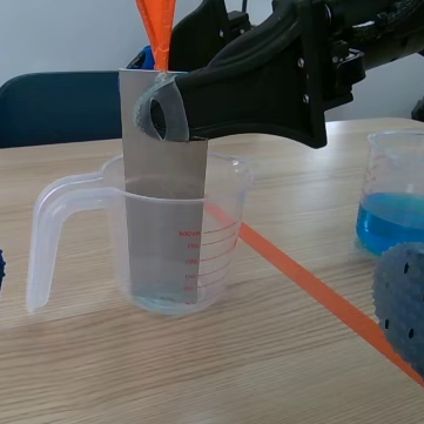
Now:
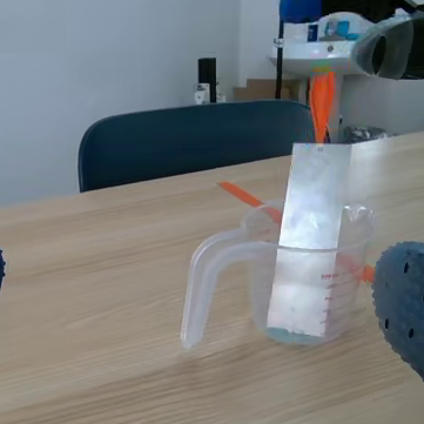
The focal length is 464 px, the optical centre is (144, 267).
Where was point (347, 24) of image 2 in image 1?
hidden
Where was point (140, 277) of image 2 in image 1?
[13, 235]
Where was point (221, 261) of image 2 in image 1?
[68, 206]
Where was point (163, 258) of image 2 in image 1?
hidden
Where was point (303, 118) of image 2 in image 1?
hidden
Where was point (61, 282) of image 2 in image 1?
out of view
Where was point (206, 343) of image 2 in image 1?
[59, 307]
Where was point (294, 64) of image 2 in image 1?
hidden
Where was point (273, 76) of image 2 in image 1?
hidden
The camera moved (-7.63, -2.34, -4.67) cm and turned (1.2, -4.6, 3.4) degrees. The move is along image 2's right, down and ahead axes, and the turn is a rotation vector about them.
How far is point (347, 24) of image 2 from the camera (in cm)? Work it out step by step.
Match in image 1: hidden, so can't triangulate
Depth by eye ≈ 240.4 cm
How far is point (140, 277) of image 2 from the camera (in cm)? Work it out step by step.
Match in image 1: (13, 235)
Lens distortion: small
Corrected for the turn = (13, 235) rotated by (-1.2, 4.6, -3.4) degrees = (51, 252)
Disparity in x = 51 - 140 = -89 px
Pixels from centre = 51 - 144 = -93 px
Depth = (focal length × move right - pixels from centre × move ahead) / disparity = (464 × (-7.63) - (-93) × (-4.67)) / (-89) = (-3540.32 - 434.31) / (-89) = -3974.63 / (-89) = 44.7 cm
